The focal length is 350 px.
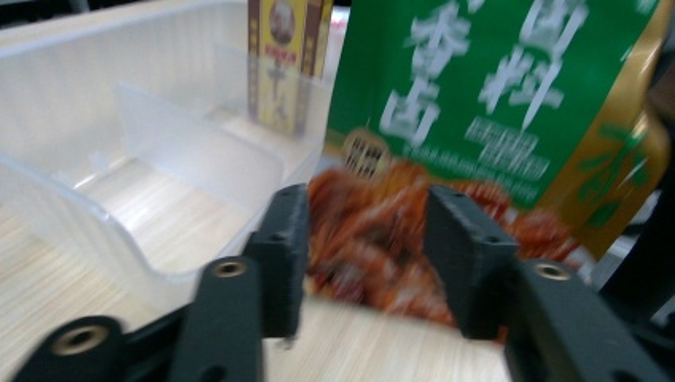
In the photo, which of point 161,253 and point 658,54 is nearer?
point 658,54

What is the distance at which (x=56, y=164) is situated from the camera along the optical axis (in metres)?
0.21

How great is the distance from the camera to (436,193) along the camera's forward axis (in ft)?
0.35

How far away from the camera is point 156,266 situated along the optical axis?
20.4 cm

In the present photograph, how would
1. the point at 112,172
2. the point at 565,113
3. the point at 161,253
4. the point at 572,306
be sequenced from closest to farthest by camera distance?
the point at 572,306 < the point at 565,113 < the point at 161,253 < the point at 112,172

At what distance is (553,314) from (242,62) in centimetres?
29.0

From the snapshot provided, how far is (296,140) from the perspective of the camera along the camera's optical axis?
0.32m

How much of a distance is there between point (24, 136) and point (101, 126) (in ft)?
0.14

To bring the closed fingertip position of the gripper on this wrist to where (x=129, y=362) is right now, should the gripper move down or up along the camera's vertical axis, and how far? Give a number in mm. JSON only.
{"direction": "down", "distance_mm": 22}

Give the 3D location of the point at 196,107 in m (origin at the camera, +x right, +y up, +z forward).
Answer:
(-0.126, 0.075, 0.307)

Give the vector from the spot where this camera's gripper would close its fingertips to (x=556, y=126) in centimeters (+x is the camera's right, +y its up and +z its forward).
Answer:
(8.9, 3.7, 4.1)

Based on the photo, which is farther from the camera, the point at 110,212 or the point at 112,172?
the point at 112,172

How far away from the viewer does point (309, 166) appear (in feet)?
0.74

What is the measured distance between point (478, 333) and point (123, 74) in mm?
256

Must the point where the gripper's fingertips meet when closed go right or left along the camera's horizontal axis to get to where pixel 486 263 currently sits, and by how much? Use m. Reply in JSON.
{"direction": "right", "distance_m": 0.023}

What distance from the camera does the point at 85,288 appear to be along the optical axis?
0.19m

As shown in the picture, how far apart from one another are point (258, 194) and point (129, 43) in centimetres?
13.0

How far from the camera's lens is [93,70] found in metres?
0.21

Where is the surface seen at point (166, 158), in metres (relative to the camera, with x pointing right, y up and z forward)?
(-0.122, 0.023, 0.245)

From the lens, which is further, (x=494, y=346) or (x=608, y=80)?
(x=494, y=346)

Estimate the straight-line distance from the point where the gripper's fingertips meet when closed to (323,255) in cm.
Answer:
7.7

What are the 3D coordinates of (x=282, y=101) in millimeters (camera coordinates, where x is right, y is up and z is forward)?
(-47, 78, 297)

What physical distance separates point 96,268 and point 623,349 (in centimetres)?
22.0

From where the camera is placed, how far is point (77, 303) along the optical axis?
18.2cm

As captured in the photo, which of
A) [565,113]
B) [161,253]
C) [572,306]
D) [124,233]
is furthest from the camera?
[161,253]

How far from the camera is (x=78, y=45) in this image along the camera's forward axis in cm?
19.6

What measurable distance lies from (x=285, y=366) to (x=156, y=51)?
0.746ft
